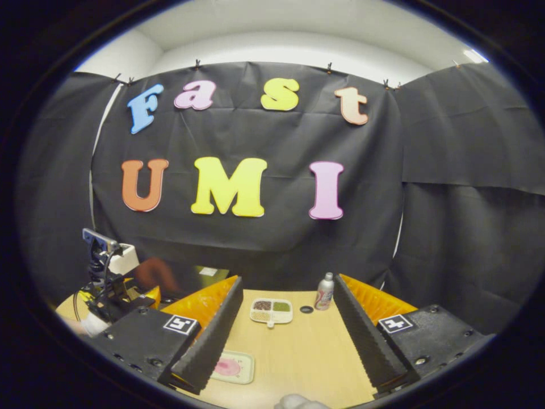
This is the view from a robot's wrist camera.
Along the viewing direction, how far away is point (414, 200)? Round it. Point (414, 200) sits about 0.70 m away.
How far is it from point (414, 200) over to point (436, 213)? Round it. Just about 0.17 m.
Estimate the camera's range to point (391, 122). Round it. Roughly 0.79 m from the viewpoint.
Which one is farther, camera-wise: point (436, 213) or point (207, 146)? point (207, 146)
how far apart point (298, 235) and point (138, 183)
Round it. Around 0.87 m.
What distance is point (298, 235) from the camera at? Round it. It's roughly 0.82 m from the lens.
